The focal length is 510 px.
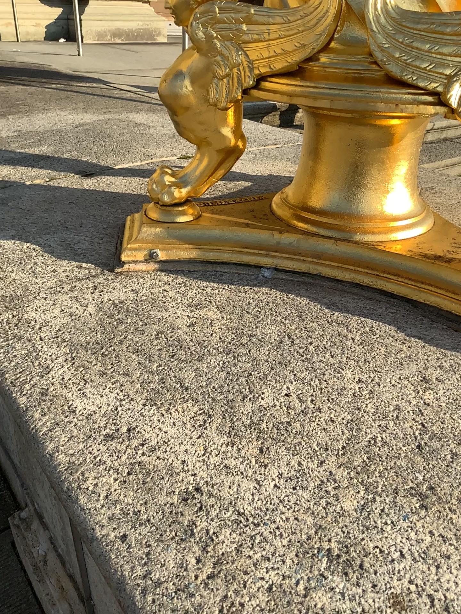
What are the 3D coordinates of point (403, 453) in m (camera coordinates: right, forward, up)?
(0.19, 0.57, -0.17)

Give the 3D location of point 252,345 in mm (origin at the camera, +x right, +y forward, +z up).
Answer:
(33, 739, -65)

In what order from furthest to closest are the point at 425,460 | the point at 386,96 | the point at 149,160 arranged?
the point at 149,160 > the point at 386,96 > the point at 425,460

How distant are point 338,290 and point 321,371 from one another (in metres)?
0.23

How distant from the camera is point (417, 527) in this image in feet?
1.60

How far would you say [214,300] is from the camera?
0.85m

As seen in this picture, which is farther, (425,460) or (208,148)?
(208,148)

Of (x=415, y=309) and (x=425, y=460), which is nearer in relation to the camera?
(x=425, y=460)

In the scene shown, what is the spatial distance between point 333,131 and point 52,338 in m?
0.58

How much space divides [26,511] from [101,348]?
1.24 metres

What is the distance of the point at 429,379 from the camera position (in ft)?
2.24

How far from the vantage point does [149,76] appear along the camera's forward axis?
336cm

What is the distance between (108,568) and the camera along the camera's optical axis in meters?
0.94

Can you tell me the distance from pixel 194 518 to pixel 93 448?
0.48 ft

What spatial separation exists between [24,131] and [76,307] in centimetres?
133

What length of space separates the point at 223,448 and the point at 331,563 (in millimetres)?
164

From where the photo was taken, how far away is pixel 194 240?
95 cm

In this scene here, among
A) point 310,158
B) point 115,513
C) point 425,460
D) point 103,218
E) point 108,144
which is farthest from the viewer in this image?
point 108,144

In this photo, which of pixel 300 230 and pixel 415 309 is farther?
pixel 300 230

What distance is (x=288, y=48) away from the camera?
747 millimetres

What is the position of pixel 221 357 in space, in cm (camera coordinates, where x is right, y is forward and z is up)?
(-1, 71, -8)

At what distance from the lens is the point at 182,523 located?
488 mm

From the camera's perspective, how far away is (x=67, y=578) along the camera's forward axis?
55.5 inches
